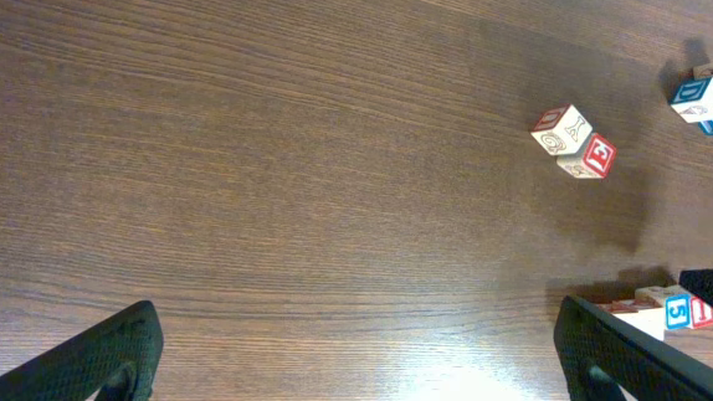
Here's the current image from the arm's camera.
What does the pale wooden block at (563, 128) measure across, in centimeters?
4.0 centimeters
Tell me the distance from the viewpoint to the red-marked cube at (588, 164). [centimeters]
34.4 centimeters
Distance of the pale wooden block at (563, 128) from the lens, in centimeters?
33.6 centimeters
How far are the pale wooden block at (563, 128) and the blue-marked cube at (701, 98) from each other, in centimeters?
16.8 centimeters
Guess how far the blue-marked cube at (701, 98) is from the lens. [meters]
0.383 meters
